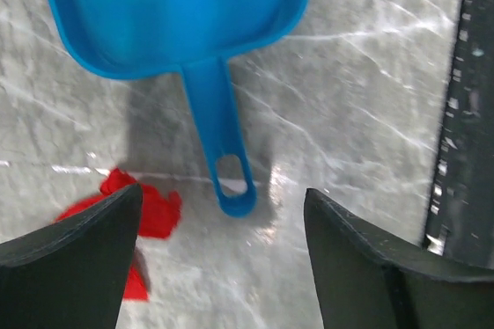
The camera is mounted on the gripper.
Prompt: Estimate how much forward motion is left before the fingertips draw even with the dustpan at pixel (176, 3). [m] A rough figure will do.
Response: The forward distance from the fingertips along the approach axis to the dustpan at pixel (176, 3) is 0.09 metres.

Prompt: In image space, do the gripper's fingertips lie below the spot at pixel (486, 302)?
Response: No.

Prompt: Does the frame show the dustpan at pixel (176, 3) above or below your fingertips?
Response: In the frame, the dustpan at pixel (176, 3) is above the fingertips.

